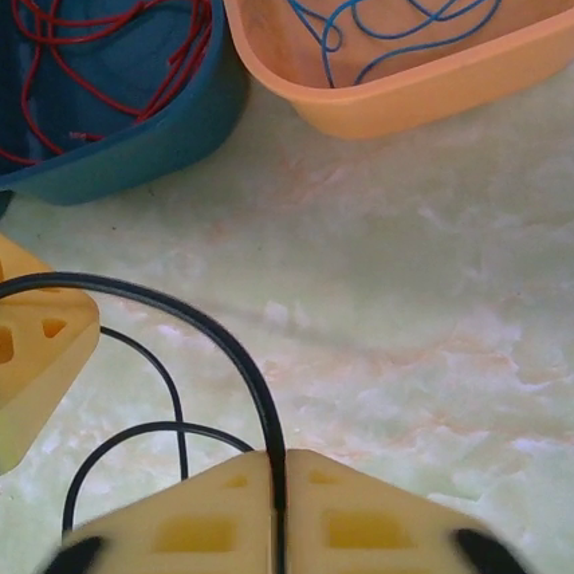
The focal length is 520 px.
Estimate the sideways and vertical offset of the orange plastic tub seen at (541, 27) from the gripper's line of sight. Answer in centimeters.
Answer: right by 9.3, then up by 7.4
Would the orange plastic tub remain out ahead of the end effector after it moves 23 cm forward?
Answer: No
